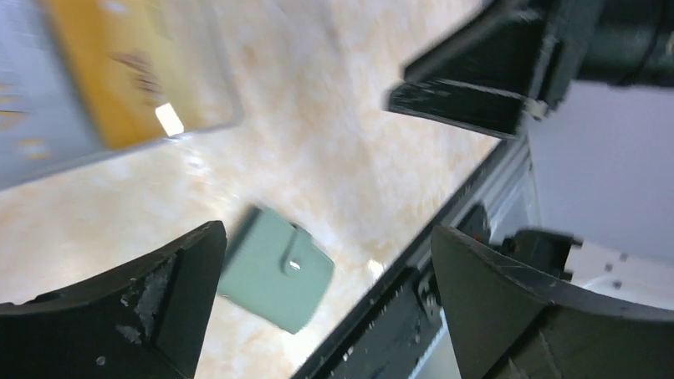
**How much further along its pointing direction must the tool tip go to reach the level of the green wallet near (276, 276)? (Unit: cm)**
roughly 6.0 cm

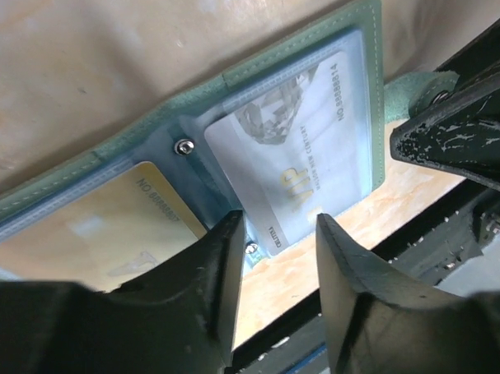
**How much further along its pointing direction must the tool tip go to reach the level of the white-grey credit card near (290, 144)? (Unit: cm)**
roughly 1.1 cm

